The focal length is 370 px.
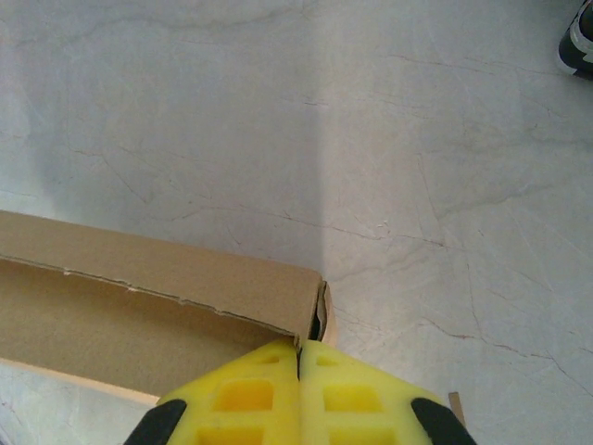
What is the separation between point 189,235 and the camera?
26.2 cm

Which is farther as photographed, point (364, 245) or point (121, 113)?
point (121, 113)

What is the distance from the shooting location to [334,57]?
0.25m

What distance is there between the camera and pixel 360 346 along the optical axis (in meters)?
0.22

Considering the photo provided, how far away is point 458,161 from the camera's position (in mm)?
221

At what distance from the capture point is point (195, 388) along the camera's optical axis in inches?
2.69

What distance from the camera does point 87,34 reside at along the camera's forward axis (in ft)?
1.02

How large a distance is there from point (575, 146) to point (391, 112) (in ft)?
0.35

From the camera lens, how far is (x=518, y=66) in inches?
8.62

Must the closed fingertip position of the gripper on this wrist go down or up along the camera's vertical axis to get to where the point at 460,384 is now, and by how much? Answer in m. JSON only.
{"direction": "down", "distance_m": 0.056}

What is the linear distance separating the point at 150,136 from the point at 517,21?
0.26 metres

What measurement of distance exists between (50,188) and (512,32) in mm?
358

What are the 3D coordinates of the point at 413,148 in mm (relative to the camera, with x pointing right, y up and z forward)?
(77, 47, 229)

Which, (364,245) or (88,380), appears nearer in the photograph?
(88,380)

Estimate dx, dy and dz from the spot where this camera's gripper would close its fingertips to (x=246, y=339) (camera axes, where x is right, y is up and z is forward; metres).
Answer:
(-0.014, 0.004, 0.006)

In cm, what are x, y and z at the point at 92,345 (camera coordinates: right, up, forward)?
(-5.7, -3.4, 10.2)

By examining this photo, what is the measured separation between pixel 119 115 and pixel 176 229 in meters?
0.11

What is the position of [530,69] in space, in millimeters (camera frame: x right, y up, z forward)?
(143, 93, 217)

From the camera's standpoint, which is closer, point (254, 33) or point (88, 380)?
point (88, 380)

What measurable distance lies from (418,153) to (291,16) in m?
0.14

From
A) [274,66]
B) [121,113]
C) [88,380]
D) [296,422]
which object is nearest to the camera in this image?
[296,422]

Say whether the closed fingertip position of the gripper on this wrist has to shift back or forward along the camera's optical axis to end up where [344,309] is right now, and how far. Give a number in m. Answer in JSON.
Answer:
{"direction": "forward", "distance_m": 0.135}

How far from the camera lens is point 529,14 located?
0.22 metres

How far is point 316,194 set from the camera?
0.24m

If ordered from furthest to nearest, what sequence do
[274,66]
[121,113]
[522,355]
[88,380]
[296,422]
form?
[121,113] > [274,66] > [522,355] > [88,380] > [296,422]

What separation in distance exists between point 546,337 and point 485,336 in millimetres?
31

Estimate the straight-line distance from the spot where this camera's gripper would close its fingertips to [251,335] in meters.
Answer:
0.01
